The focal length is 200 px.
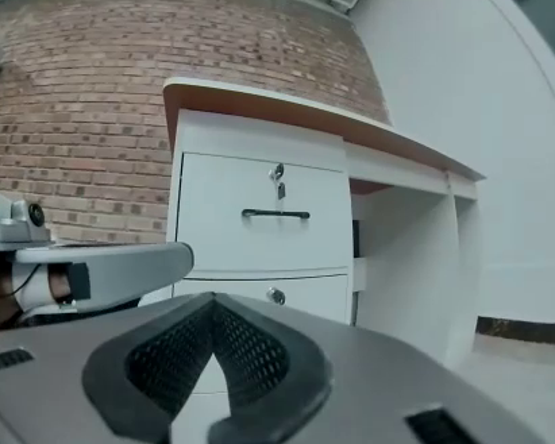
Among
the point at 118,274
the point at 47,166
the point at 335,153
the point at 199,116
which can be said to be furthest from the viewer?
the point at 47,166

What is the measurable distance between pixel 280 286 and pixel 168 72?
1086 mm

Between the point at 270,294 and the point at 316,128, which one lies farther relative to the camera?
the point at 316,128

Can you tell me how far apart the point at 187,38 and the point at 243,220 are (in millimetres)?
1224

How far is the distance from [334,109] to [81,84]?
1.151 meters

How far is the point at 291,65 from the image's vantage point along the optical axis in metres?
1.075

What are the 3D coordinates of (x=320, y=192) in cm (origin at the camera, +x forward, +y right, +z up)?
(37.2, 7.8, 5.2)

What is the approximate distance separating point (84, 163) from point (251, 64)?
103.3 cm

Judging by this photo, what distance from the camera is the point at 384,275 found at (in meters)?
0.878

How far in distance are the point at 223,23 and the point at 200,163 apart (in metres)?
1.331

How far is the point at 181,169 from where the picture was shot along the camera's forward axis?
0.271 metres

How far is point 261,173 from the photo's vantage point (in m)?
0.325

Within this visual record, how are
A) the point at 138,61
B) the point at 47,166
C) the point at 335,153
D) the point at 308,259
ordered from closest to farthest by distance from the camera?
the point at 308,259, the point at 335,153, the point at 47,166, the point at 138,61

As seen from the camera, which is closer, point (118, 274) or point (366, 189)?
point (118, 274)

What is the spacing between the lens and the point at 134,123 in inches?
26.64

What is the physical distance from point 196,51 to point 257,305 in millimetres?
1271

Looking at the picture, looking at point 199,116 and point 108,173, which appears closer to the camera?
point 199,116

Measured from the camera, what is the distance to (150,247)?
103mm

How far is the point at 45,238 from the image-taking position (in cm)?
8.7

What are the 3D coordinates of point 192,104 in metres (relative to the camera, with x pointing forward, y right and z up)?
(0.268, -0.126, 0.186)

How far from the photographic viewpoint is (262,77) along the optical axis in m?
0.978

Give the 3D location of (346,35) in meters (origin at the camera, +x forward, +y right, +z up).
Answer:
(1.405, 0.723, 1.577)

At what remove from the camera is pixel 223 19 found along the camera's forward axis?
0.912 m
